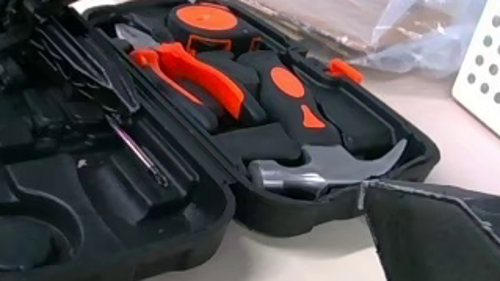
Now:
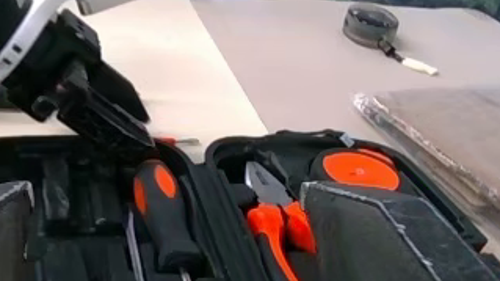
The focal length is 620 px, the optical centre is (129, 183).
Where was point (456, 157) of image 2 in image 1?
[276, 7]
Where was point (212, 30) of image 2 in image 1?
out of view
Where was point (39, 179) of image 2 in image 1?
out of view
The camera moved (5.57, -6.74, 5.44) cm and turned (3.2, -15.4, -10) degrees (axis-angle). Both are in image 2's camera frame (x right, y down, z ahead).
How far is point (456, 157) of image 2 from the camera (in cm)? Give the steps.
Same point in image 1: (276, 7)
Lens distortion: small
Without the rotation = (276, 7) rotated by (-3.2, 15.4, 10) degrees = (494, 72)
Disparity in y = 72 - 157 = -85 px
Pixels from centre = 72 - 183 = -111 px
Depth = (focal length * move down - pixels from centre * move ahead) / disparity = (620 * (-6.74) - (-111) * 5.44) / (-85) = (-4178.8 - (-603.84)) / (-85) = -3574.96 / (-85) = 42.1 cm
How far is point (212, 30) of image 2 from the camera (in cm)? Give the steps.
Same point in image 1: out of view, so can't triangulate
Estimated depth: about 61.9 cm
